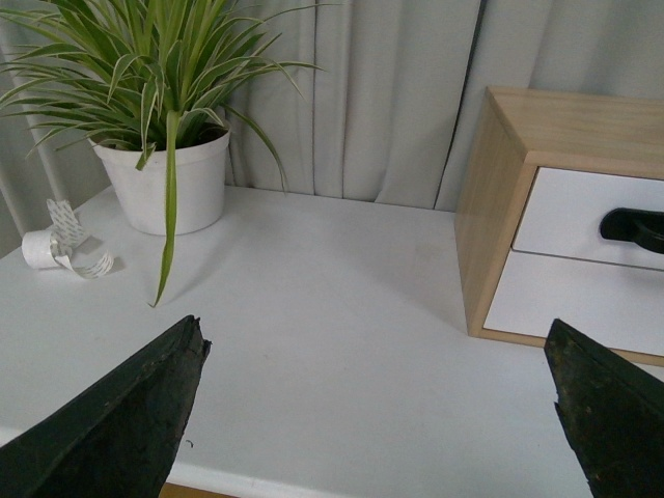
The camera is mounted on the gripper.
The depth of the curled white tape strip at (62, 244) is 52.5 centimeters.
A string stretched from the curled white tape strip at (62, 244) to the surface at (182, 158) would measure 19.1 centimeters.
Between the surface at (277, 205) and the drawer at (565, 213), the more distant from the lens is the surface at (277, 205).
The depth at the surface at (123, 20) is 47.9 centimeters.
The surface at (403, 469) sits 32.4 centimeters from the camera.
